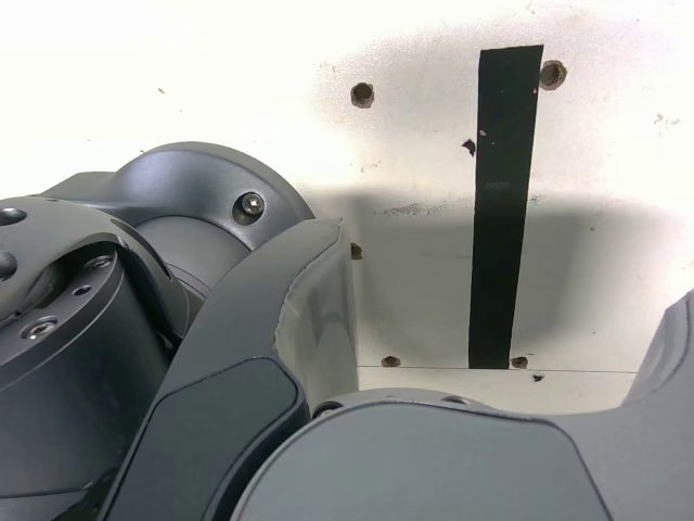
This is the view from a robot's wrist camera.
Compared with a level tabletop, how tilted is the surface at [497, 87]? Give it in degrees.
0 degrees

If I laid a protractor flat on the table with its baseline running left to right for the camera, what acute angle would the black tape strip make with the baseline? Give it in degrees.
83 degrees

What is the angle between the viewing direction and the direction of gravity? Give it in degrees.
34 degrees

